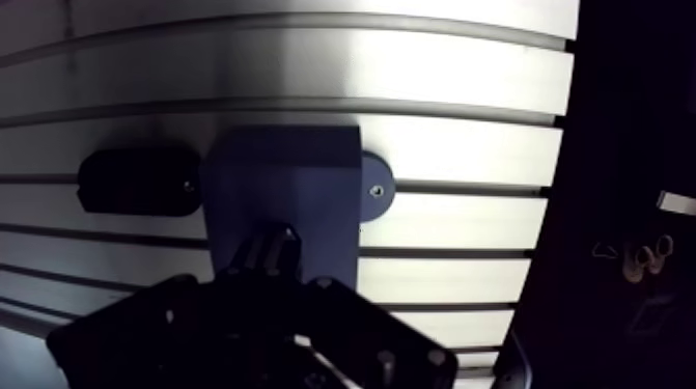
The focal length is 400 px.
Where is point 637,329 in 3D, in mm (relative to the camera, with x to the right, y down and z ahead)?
(1564, 713, 1631)

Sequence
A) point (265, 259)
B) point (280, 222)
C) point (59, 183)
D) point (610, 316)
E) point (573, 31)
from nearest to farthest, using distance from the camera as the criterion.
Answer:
1. point (265, 259)
2. point (280, 222)
3. point (573, 31)
4. point (59, 183)
5. point (610, 316)

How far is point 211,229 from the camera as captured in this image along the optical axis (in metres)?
0.180

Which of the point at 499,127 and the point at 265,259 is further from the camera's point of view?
the point at 499,127

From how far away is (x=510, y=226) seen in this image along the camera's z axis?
0.852 ft

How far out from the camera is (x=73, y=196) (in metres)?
0.256

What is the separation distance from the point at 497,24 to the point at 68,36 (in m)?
0.274

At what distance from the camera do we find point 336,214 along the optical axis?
177mm

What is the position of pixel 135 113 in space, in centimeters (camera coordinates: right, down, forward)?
(-14.1, -5.5, 23.3)

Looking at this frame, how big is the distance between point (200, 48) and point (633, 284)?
2003mm

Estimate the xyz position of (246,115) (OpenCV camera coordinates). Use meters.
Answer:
(-0.061, -0.048, 0.231)

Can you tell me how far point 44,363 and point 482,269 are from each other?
0.484 meters

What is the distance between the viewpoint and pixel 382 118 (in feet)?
0.757

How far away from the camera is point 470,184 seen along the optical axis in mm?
255

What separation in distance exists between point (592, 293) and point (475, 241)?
1666 mm

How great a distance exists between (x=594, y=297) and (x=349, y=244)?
1.812 m

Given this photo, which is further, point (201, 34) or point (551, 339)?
point (551, 339)

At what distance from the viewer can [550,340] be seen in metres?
1.637

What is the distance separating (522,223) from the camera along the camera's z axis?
0.848 ft

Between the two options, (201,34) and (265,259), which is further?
(201,34)

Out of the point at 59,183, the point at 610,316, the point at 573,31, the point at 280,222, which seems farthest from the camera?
the point at 610,316

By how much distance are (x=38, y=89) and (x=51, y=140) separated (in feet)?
0.133

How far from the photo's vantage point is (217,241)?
183mm
